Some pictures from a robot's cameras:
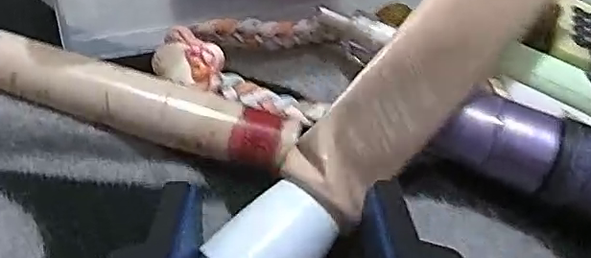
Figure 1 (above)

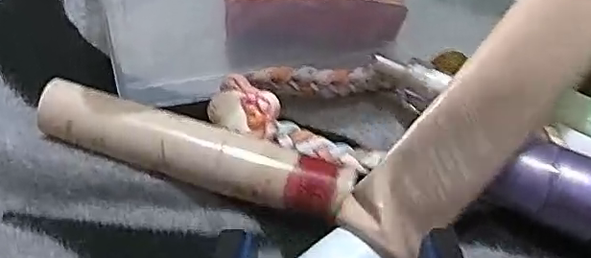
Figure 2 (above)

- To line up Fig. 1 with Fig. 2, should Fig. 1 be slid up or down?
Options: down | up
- down
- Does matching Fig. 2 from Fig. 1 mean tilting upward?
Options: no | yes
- yes
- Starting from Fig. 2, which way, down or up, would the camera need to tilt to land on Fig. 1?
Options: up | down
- down
